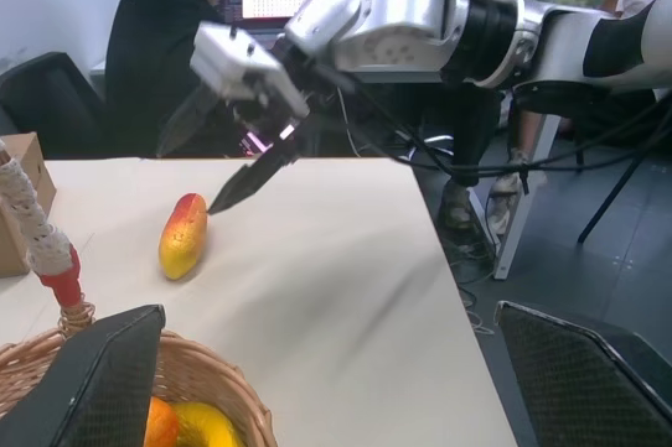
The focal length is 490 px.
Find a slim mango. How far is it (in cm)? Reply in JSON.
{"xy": [182, 235], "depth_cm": 50.8}
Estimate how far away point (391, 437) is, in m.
0.344
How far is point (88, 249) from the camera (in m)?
0.556
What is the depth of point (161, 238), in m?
0.514
